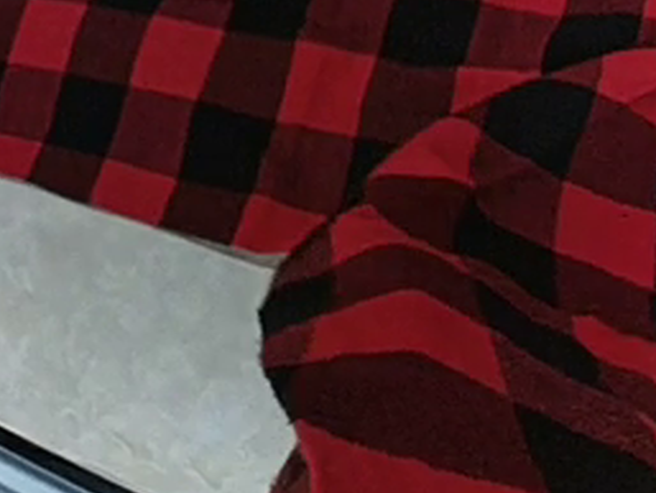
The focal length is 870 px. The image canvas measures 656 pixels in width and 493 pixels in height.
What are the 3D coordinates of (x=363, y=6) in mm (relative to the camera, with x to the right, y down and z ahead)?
(17, -114, 403)

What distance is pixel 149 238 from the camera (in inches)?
16.01

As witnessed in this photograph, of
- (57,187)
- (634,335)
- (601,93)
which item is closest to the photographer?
(634,335)

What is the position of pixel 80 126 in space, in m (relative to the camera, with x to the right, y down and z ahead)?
(-0.125, -0.060, 0.425)

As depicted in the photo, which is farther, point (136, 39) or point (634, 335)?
point (136, 39)

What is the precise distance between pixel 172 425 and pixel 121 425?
0.084ft

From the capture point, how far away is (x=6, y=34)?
445 mm

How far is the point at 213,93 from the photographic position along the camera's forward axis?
16.22 inches

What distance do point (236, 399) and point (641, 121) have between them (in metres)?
0.208

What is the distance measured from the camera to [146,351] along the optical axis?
39.5 cm

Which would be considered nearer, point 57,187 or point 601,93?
point 601,93

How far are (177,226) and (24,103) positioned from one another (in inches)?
4.53

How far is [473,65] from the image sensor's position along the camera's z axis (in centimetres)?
38.5

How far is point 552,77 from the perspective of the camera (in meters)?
0.344

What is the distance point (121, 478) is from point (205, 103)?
0.182 meters

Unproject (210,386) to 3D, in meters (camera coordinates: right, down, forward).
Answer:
(-0.052, 0.063, 0.385)

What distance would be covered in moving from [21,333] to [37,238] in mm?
48

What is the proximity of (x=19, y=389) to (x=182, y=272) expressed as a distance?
0.102 metres

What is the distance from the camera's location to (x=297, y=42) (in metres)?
0.407

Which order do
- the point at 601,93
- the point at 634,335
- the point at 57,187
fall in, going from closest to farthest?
the point at 634,335
the point at 601,93
the point at 57,187

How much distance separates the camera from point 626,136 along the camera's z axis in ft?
1.028

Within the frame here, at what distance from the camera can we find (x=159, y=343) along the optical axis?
1.295 ft
